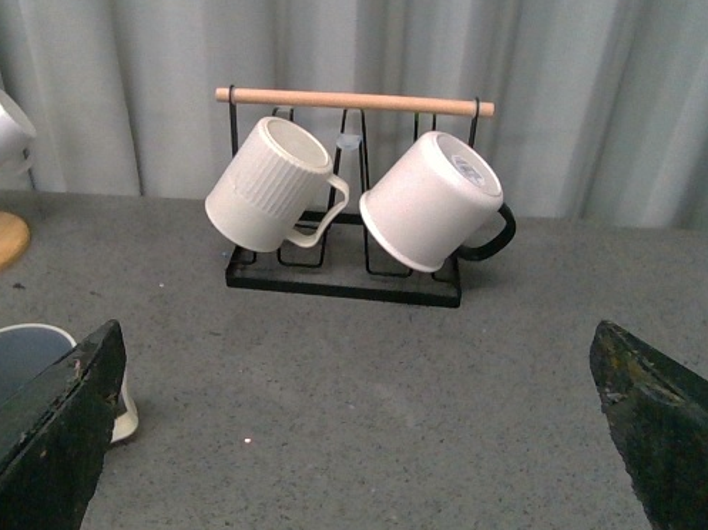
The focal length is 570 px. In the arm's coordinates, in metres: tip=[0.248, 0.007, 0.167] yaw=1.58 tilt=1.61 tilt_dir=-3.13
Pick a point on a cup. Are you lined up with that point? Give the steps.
Cup: pixel (272, 180)
Going straight down, the gripper lands: below the picture
Gap right in the picture ≈ -0.036 m
Gap up in the picture ≈ 0.350 m
Picture right, in the arm's axes = (cos(yaw), sin(yaw)) = (cos(1.58), sin(1.58)) = (-0.009, 1.000)
Picture up, in the arm's axes = (-sin(yaw), cos(yaw)) = (-1.000, -0.009)
Move = gap right * picture right + gap up * picture up = -0.036 * (-0.009, 1.000) + 0.350 * (-1.000, -0.009) = (-0.350, -0.039) m
Goal = tip + move = (0.248, 0.007) + (-0.350, -0.039) = (-0.102, -0.032) m
Distance to move = sqrt((-0.350)^2 + (-0.039)^2) = 0.352 m
Lined up (within 0.02 m)? 0.352 >= 0.02, so no
